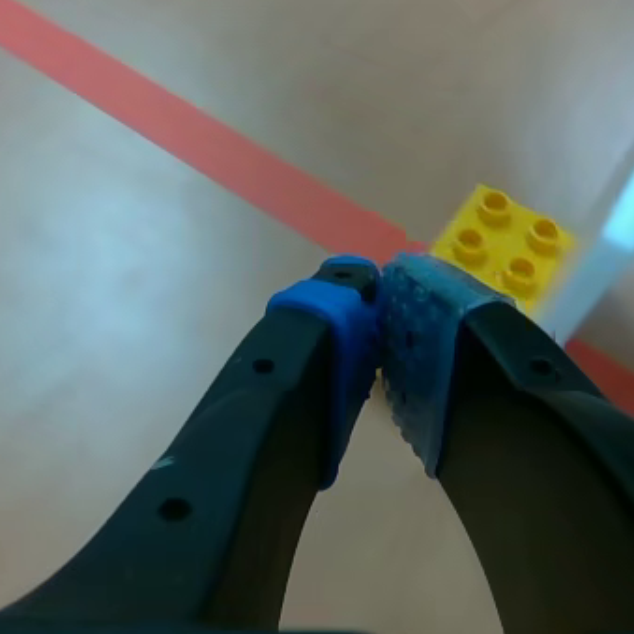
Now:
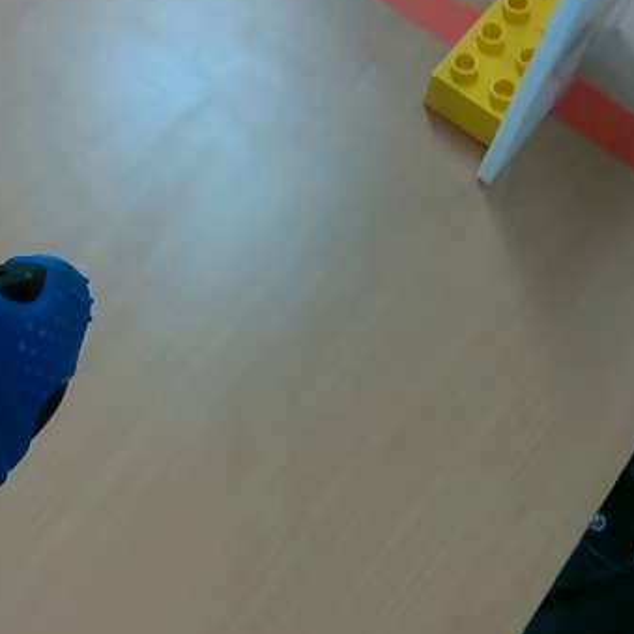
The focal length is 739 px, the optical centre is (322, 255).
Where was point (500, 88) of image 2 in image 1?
hidden
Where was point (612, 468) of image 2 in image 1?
out of view
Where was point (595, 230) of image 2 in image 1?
hidden
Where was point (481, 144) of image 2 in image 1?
hidden
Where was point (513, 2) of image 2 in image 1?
[462, 233]
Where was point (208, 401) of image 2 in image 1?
out of view
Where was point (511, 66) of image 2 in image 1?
hidden
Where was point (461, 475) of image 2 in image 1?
out of view
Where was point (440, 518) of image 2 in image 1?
out of view
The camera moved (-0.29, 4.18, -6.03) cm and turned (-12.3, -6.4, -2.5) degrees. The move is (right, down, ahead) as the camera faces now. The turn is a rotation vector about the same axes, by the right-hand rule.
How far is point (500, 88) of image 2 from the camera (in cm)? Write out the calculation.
In image 1: hidden, so can't triangulate
Depth: about 24.9 cm
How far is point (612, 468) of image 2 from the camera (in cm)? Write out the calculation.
In image 1: out of view, so can't triangulate
Depth: about 22.8 cm
